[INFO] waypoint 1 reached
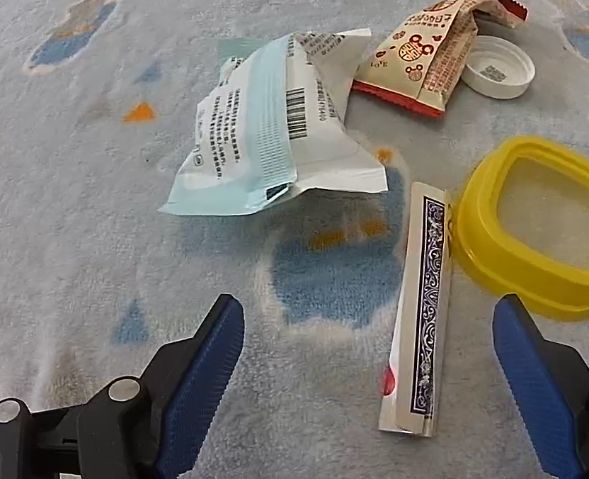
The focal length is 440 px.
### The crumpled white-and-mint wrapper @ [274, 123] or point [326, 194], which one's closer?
The crumpled white-and-mint wrapper @ [274, 123].

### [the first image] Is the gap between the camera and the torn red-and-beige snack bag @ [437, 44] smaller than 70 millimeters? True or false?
False.

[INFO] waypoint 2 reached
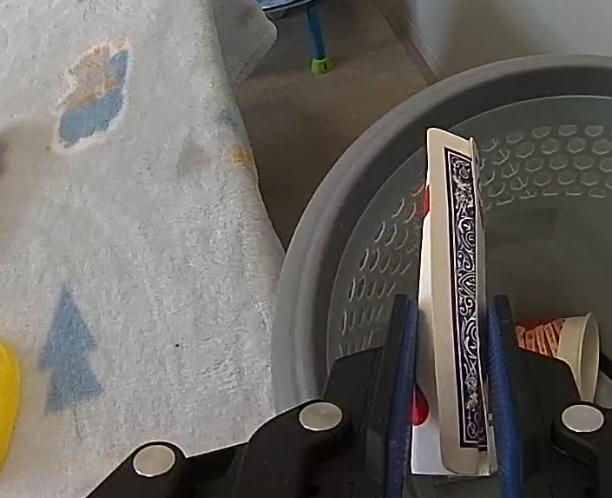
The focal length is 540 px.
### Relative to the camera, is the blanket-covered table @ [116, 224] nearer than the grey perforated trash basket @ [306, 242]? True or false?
False.

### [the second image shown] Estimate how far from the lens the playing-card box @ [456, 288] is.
115 millimeters.

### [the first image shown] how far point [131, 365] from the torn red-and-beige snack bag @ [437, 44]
182 millimeters.

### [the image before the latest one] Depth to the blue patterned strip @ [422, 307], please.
126 millimeters.

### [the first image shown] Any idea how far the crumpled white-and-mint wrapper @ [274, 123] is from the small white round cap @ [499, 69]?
135 millimeters.

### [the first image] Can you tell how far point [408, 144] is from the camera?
174 millimeters.

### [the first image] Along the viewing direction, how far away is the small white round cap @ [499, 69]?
196 millimeters.

